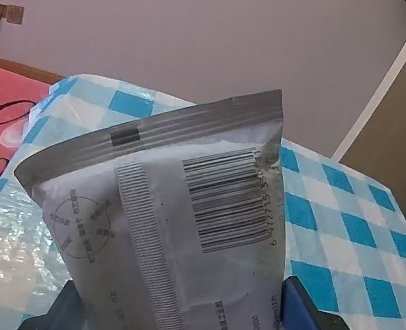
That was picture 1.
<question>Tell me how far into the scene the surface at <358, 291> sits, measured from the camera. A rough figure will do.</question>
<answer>327 millimeters.</answer>
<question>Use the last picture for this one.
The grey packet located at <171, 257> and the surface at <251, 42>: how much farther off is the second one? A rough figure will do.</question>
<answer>1272 millimeters.</answer>
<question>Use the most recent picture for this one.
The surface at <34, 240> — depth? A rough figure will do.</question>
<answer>228 millimeters.</answer>
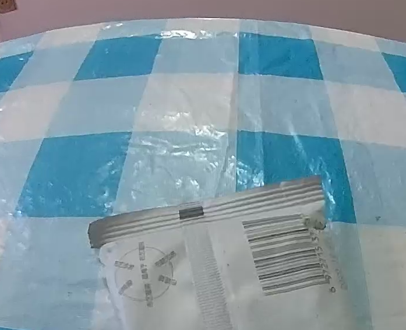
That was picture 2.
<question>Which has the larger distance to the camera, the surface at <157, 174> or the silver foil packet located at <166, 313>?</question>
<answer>The surface at <157, 174>.</answer>
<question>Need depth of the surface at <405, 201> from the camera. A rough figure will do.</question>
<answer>160 millimeters.</answer>
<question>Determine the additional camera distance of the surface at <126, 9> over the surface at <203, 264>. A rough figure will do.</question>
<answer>1161 millimeters.</answer>
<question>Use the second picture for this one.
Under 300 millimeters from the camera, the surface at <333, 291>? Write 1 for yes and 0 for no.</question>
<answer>1</answer>
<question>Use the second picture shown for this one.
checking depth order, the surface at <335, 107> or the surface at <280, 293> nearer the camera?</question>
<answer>The surface at <280, 293>.</answer>
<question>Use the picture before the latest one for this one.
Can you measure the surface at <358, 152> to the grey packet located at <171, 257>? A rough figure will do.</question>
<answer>1260 millimeters.</answer>
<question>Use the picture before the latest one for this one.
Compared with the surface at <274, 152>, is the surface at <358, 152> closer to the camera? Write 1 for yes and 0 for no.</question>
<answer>0</answer>
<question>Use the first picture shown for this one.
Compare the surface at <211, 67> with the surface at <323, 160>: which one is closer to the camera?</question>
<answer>The surface at <323, 160>.</answer>
